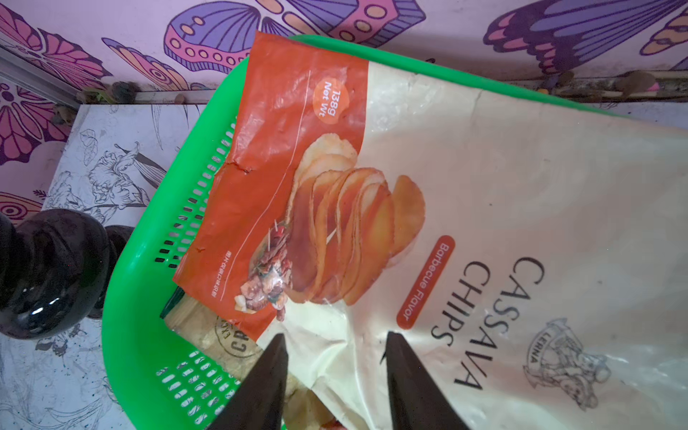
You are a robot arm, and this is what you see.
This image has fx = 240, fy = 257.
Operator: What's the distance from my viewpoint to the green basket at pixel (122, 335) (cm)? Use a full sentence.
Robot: From where the picture was taken, the green basket at pixel (122, 335) is about 16.4 cm away.
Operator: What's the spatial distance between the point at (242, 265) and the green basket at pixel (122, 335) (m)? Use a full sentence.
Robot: The point at (242, 265) and the green basket at pixel (122, 335) are 0.101 m apart.
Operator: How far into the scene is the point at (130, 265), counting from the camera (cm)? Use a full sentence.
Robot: The estimated depth of the point at (130, 265) from the camera is 17.0 cm.
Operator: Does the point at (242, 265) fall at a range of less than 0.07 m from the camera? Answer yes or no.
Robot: No
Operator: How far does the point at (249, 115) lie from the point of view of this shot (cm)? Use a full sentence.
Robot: The point at (249, 115) has a depth from the camera of 16.0 cm.
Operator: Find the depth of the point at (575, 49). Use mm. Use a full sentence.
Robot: The range from the camera to the point at (575, 49) is 201 mm.
